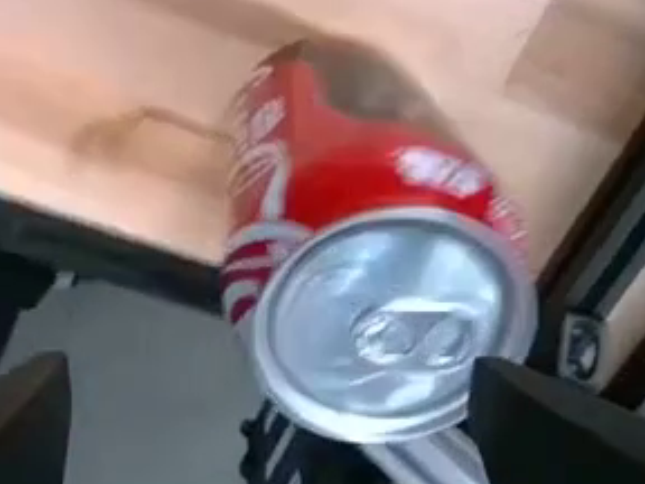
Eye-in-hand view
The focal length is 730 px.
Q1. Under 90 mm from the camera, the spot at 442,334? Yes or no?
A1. No

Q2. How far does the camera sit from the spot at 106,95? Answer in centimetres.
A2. 24 cm

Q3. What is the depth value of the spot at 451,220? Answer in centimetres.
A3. 14 cm

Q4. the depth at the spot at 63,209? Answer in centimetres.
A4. 26 cm

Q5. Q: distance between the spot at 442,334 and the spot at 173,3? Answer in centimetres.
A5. 14 cm

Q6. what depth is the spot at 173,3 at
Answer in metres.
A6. 0.23 m

